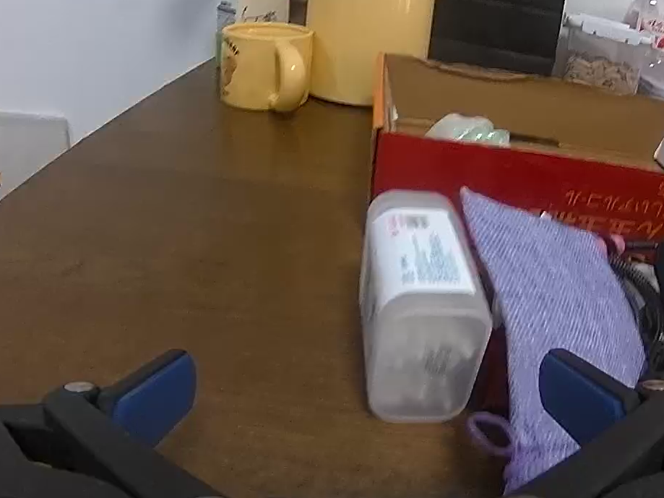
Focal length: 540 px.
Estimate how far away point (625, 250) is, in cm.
29.1
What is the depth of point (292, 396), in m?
0.22
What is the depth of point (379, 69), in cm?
42.5
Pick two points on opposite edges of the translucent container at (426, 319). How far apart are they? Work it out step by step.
Real size ≈ 10.0 cm
Edge pixels: (417, 191), (434, 421)
Size in pixels = √((434 − 417)² + (421 − 191)²) = 231 px
